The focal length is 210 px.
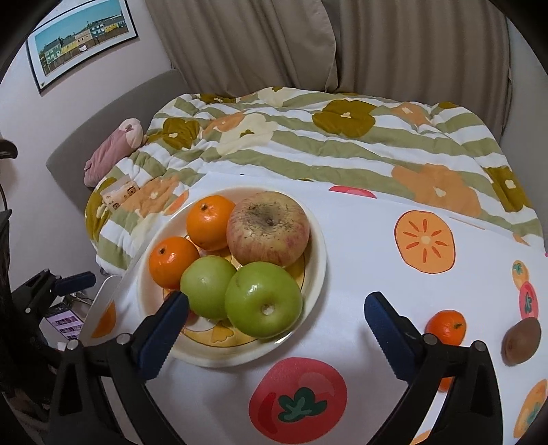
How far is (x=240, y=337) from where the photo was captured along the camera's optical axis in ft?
0.552

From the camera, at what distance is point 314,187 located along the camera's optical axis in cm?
28.3

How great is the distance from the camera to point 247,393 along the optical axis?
0.465 feet

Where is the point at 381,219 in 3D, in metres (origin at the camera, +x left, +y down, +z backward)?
(-0.122, -0.016, -0.219)

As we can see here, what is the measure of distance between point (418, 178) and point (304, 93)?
70.4cm

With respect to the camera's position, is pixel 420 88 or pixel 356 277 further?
pixel 420 88

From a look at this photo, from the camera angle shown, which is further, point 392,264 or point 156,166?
point 156,166

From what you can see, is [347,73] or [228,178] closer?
[228,178]

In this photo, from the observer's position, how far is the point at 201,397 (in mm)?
142

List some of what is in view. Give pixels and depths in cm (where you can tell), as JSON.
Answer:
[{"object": "cream plate", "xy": [317, 253], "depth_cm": 17.4}, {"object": "green-striped floral quilt", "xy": [343, 144], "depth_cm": 61.6}, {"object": "pink plush", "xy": [113, 151], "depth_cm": 71.1}, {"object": "kiwi", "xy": [521, 341]}, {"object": "red-yellow apple", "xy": [268, 228], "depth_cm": 16.0}]

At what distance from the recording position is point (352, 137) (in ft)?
2.102

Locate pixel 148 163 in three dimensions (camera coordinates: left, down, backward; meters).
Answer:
(0.542, -0.304, -0.756)

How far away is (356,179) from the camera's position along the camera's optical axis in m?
0.512

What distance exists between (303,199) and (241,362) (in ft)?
0.649

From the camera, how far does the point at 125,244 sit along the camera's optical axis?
0.592m

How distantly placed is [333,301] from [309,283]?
0.105 ft

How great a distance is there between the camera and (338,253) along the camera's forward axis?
0.206 m

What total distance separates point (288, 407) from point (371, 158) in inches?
24.56
